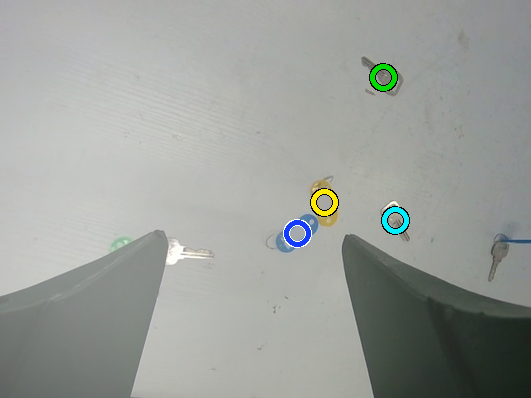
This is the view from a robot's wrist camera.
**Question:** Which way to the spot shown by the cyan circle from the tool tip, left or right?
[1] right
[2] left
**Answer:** 1

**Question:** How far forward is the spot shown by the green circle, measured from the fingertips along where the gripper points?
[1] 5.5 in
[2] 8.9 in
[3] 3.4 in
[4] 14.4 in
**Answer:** 2

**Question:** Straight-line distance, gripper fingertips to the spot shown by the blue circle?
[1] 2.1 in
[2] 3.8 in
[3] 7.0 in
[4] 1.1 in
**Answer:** 3

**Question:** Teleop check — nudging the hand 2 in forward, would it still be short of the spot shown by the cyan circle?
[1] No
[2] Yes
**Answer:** 2

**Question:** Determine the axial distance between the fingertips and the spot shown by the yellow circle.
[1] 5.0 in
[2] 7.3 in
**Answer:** 1

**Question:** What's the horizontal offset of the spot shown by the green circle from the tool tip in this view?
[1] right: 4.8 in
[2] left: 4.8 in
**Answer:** 1

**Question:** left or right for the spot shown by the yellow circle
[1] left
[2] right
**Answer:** 2

